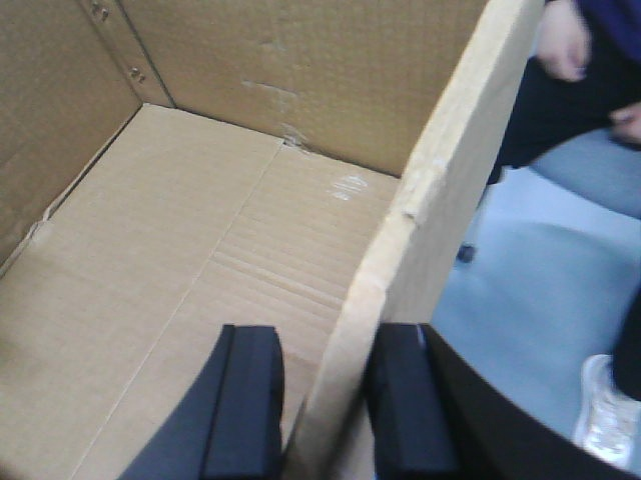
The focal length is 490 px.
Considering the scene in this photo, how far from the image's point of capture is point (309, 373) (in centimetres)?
29.5

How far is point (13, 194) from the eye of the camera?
0.351m

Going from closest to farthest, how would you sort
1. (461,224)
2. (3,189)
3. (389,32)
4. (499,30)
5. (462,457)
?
1. (462,457)
2. (499,30)
3. (461,224)
4. (389,32)
5. (3,189)

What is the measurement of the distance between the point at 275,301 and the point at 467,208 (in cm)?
15.1

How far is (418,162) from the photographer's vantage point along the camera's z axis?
0.117 meters

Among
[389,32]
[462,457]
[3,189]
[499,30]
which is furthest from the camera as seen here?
[3,189]

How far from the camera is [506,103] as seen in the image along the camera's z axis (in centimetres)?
18.1

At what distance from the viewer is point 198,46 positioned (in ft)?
1.124

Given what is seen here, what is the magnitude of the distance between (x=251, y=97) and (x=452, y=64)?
16.0 cm

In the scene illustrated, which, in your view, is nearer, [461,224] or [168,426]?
[168,426]

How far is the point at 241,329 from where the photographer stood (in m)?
0.099

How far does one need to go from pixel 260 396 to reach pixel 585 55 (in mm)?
855

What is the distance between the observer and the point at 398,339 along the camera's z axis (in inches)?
3.95

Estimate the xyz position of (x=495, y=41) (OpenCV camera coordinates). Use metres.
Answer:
(0.046, -0.048, 0.130)

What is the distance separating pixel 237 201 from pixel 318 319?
4.25 inches

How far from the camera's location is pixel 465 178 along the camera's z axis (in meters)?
0.154

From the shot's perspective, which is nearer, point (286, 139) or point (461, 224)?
point (461, 224)

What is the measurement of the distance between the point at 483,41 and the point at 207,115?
311 mm

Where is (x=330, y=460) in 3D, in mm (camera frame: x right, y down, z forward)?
(2, 48, 101)

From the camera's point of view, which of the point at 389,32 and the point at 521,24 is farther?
the point at 389,32

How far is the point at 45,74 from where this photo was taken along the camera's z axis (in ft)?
1.110

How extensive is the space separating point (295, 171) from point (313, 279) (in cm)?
9.0

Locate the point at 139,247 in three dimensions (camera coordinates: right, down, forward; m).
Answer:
(-0.125, 0.016, 0.344)
